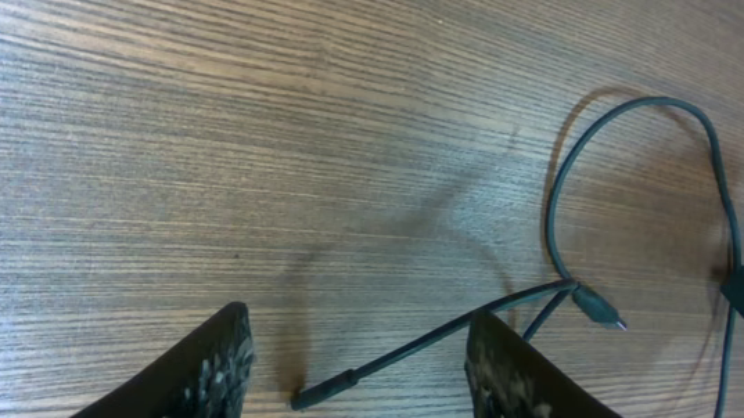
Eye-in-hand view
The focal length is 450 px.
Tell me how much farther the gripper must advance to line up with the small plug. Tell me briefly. 12.9 cm along the approach axis.
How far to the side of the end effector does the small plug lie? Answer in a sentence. It's 13.1 cm right.
